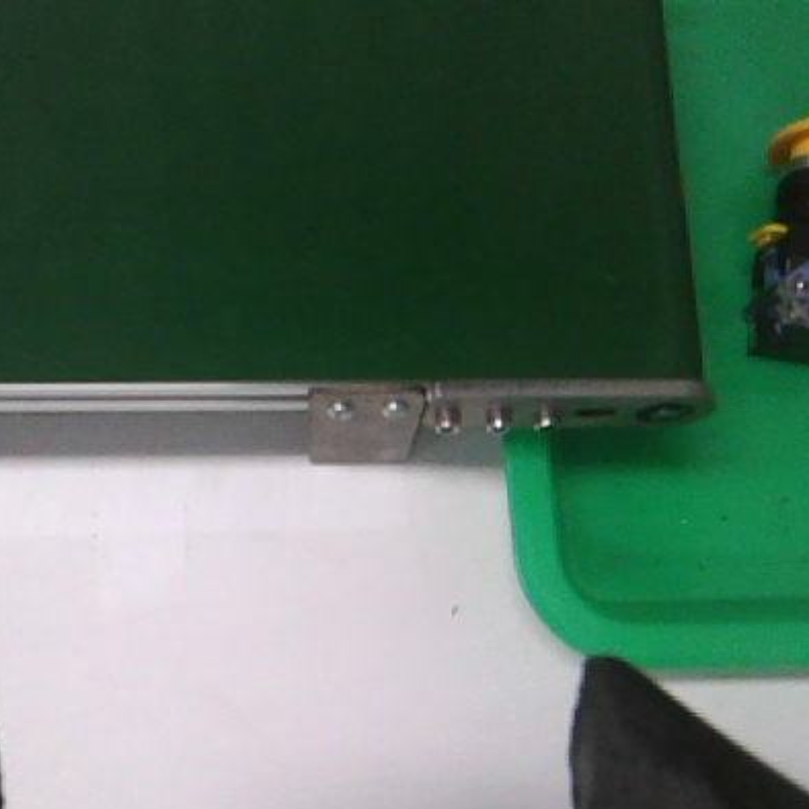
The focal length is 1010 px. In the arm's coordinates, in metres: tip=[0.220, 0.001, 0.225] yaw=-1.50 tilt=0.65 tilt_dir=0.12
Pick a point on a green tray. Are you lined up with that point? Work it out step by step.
Green tray: pixel (766, 534)
Where the gripper would land if it went straight down: (327, 765)
Offset right in the picture: about 0.145 m
Offset up in the picture: about 0.071 m
Picture right, in the arm's axes = (cos(yaw), sin(yaw)) = (cos(-1.50), sin(-1.50)) = (0.071, -0.997)
Picture up, in the arm's axes = (-sin(yaw), cos(yaw)) = (0.997, 0.071)
Move = offset right * picture right + offset up * picture up = 0.145 * (0.071, -0.997) + 0.071 * (0.997, 0.071) = (0.081, -0.140) m
New position = tip + move = (0.220, 0.001) + (0.081, -0.140) = (0.301, -0.139) m
Length of the move = sqrt(0.081^2 + (-0.140)^2) = 0.162 m
Lined up (within 0.02 m)? 0.162 >= 0.02, so no
